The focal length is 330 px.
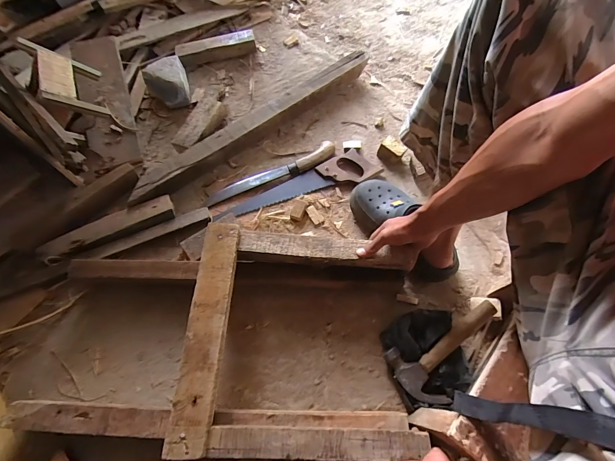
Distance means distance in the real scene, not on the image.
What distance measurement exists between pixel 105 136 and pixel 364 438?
0.886 meters

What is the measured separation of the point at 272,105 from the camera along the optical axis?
851 mm

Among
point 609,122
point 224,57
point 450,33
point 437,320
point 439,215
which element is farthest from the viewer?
point 450,33

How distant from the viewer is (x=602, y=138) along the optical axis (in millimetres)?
270

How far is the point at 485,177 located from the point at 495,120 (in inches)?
2.83

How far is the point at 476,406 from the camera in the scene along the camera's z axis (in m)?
0.395

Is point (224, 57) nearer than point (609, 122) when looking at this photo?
No

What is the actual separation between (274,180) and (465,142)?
0.460 m

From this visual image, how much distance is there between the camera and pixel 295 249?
603 millimetres

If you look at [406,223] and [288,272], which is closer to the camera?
[406,223]

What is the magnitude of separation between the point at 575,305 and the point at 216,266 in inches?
19.34

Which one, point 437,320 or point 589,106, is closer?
point 589,106

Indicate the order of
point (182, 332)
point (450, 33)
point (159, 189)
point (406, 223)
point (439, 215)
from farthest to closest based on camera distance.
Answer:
point (450, 33) → point (159, 189) → point (182, 332) → point (406, 223) → point (439, 215)

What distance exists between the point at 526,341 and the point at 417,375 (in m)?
0.243

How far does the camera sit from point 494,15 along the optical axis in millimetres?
368

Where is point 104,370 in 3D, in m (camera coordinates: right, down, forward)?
(-0.395, 0.272, 0.639)

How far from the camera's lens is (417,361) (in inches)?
23.55

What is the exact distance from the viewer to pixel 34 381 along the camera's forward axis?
0.632 m

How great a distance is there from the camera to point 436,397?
1.888 ft

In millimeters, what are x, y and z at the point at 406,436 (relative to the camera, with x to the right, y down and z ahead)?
(142, 296, 473)

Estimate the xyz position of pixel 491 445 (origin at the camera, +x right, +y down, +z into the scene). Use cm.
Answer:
(21.9, 25.6, 39.2)

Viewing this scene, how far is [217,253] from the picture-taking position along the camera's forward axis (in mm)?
585

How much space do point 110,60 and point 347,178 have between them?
0.706 metres
